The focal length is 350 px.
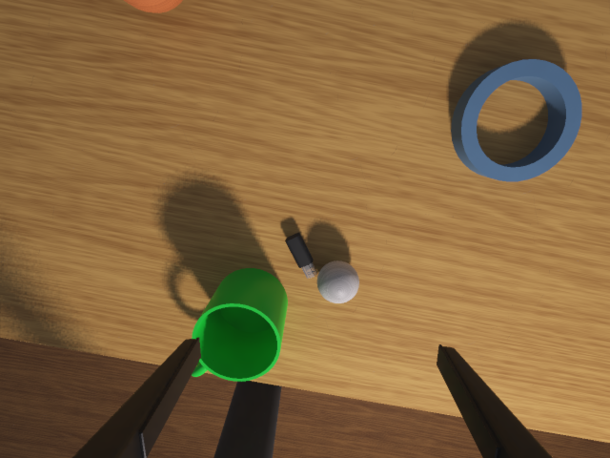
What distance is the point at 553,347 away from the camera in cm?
38.9

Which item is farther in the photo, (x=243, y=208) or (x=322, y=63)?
(x=243, y=208)

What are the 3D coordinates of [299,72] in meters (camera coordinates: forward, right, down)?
(0.318, -0.005, -0.143)

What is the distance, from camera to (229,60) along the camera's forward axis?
31.6 centimetres

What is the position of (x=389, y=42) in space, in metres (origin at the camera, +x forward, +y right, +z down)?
(0.308, 0.075, -0.166)

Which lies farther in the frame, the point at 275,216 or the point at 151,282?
the point at 151,282

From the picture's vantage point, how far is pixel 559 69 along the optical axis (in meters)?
0.289

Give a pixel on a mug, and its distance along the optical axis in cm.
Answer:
(240, 329), 39.0 cm

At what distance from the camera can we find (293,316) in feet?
1.272

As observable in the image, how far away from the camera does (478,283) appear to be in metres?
0.370

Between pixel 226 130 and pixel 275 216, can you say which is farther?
pixel 275 216

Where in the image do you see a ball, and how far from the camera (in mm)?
(337, 281), 330 mm

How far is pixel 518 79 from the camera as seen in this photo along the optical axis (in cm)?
31.1

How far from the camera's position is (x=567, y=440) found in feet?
4.116

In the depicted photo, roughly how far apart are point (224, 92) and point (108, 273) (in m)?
0.233

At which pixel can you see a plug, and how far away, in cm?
(301, 255), 35.2 cm

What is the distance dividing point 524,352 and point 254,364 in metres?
0.304

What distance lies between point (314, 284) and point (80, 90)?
0.298 m

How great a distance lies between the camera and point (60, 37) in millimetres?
315

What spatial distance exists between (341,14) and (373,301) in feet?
0.922
